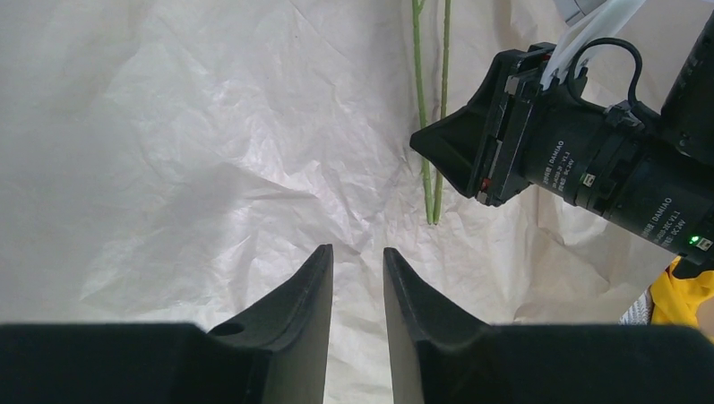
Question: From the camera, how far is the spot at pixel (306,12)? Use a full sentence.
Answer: From the viewpoint of this photo, the spot at pixel (306,12) is 0.270 m away.

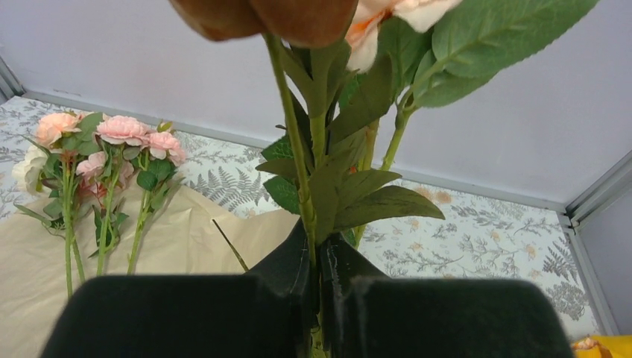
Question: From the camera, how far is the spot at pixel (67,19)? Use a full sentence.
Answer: From the viewpoint of this photo, the spot at pixel (67,19) is 0.544 m away.

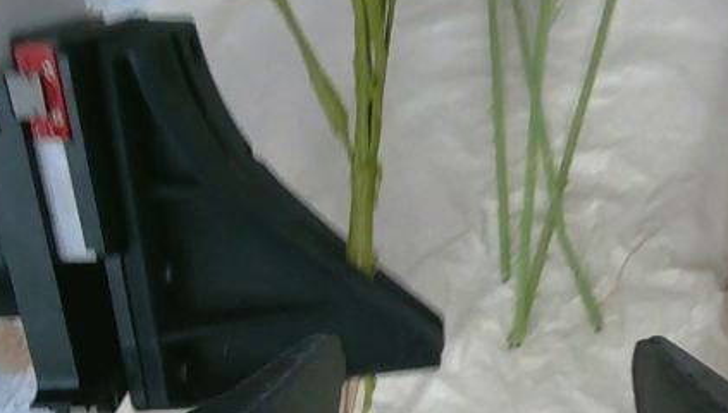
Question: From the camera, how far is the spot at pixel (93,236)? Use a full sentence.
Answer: From the viewpoint of this photo, the spot at pixel (93,236) is 0.184 m away.

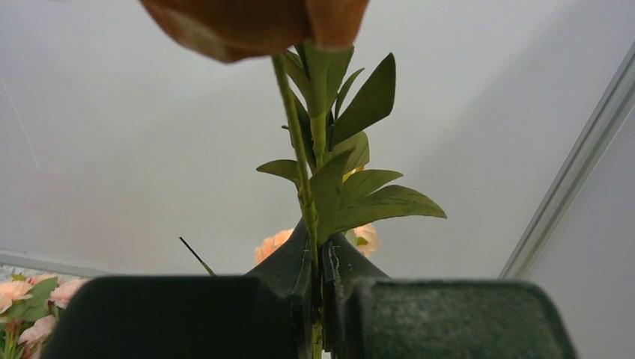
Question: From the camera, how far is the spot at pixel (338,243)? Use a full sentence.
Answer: From the viewpoint of this photo, the spot at pixel (338,243) is 0.105 m away.

